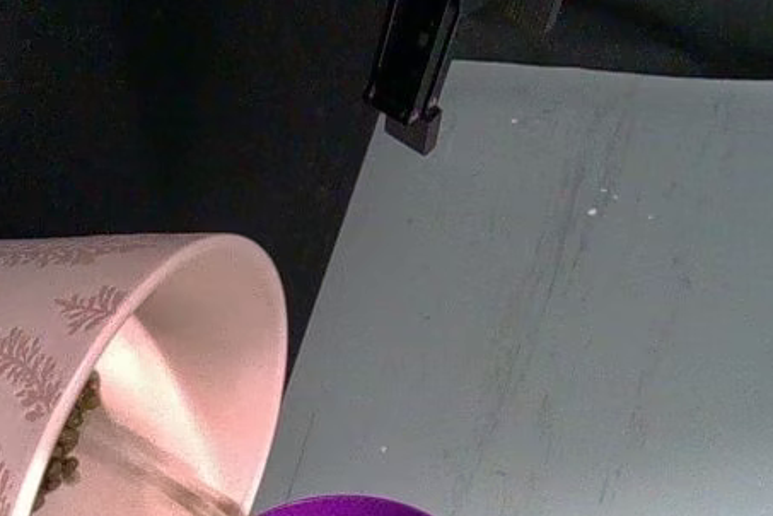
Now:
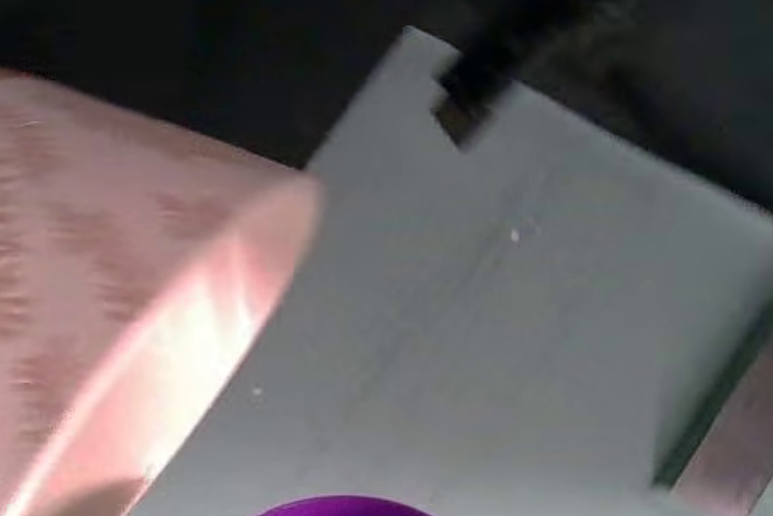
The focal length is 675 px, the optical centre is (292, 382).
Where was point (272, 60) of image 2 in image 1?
[248, 145]
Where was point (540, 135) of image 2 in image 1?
[584, 106]
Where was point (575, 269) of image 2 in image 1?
[673, 220]
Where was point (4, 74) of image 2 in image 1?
out of view
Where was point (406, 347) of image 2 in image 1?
[519, 360]
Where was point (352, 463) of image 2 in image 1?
[502, 493]
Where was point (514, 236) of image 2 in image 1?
[592, 212]
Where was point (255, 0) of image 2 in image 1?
[201, 102]
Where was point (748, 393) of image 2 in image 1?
out of view
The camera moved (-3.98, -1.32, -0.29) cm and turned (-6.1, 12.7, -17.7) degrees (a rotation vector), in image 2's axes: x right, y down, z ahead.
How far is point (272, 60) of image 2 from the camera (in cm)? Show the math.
Match in image 1: (248, 145)
Lens distortion: small
With the camera's turn undone = (248, 145) rotated by (6.1, -12.7, 17.7) degrees = (183, 27)
Parallax in x = 183 - 272 = -89 px
Pixels from centre = 183 - 292 = -109 px
Depth = (focal length * move right - pixels from centre * move ahead) / parallax = (675 * (-3.98) - (-109) * (-0.29)) / (-89) = (-2686.5 - 31.61) / (-89) = -2718.11 / (-89) = 30.5 cm
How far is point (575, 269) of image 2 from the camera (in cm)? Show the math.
Match in image 1: (673, 220)
Lens distortion: small
With the camera's turn undone = (673, 220) rotated by (6.1, -12.7, 17.7) degrees = (541, 257)
Parallax in x = 541 - 575 = -34 px
Pixels from centre = 541 - 292 = 249 px
Depth = (focal length * move right - pixels from centre * move ahead) / parallax = (675 * (-3.98) - 249 * (-0.29)) / (-34) = (-2686.5 - (-72.21)) / (-34) = -2614.29 / (-34) = 76.9 cm
